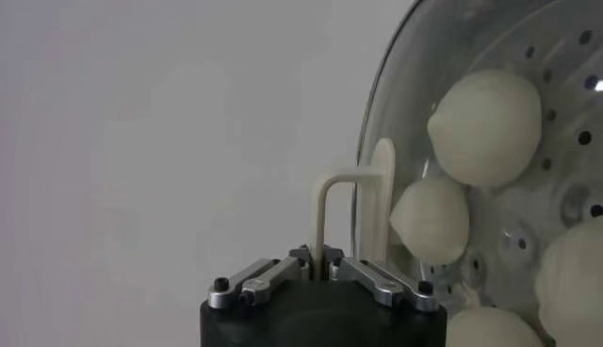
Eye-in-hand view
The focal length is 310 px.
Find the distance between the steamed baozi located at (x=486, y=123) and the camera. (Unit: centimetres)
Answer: 18.0 centimetres
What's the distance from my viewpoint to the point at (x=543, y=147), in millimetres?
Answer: 184 millimetres
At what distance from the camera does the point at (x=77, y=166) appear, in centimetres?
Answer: 42.9 centimetres
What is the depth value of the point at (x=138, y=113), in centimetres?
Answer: 42.6 centimetres
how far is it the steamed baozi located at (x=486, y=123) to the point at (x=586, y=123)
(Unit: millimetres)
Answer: 45 millimetres
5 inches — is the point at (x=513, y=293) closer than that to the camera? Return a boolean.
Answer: False
